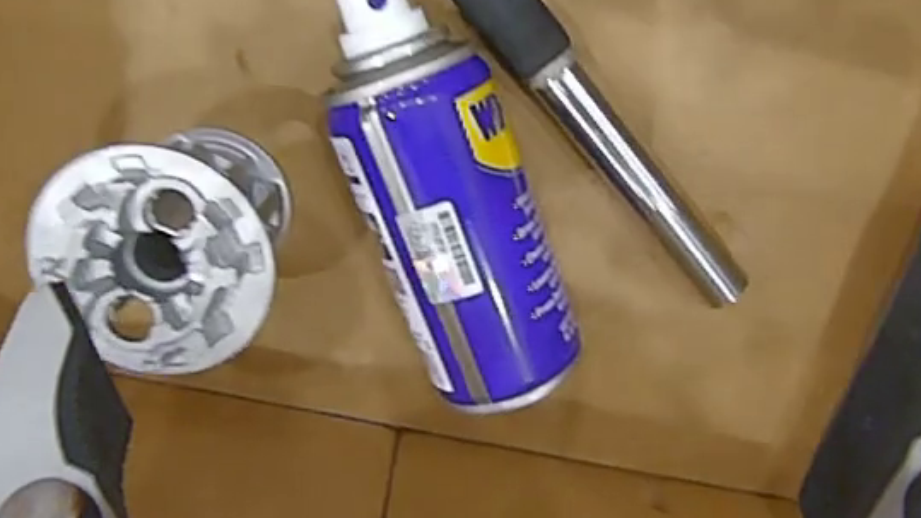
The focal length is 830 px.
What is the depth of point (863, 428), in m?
0.093
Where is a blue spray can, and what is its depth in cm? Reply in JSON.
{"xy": [421, 137], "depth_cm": 20.8}
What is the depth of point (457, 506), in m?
0.247
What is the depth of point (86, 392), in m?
0.098
